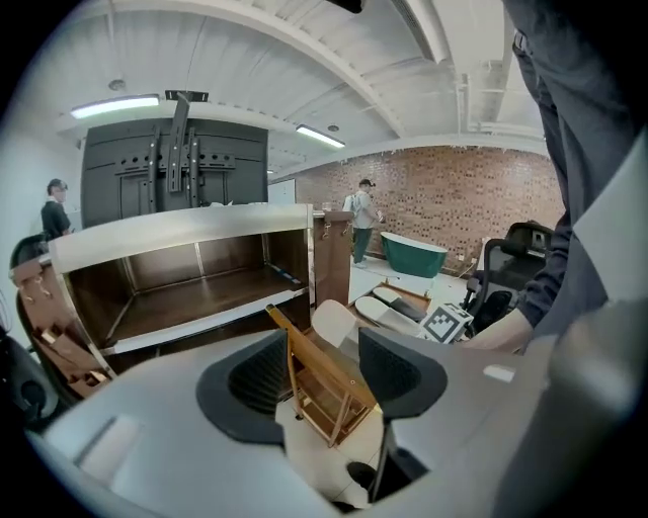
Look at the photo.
Query: I need the depth offset of the surface at [332, 261] relative to the surface at [314, 284], please.
A) 0.22 meters
B) 0.31 meters
C) 0.16 meters
D) 0.11 meters
Result: D
Query: Which one is deeper in the image, the surface at [391, 211] or the surface at [234, 208]?
A) the surface at [391, 211]
B) the surface at [234, 208]
Result: A
Query: From the camera, how far is the surface at [391, 206]?
A) 3.22 meters
B) 1.51 meters
C) 6.90 meters
D) 14.76 meters
Result: A
Query: Depth to the surface at [407, 208], please.
A) 6.14 meters
B) 3.00 meters
C) 12.57 meters
Result: B
Query: The surface at [403, 155]: more than 6.6 meters from the lens or not?
A) Yes
B) No
Result: B
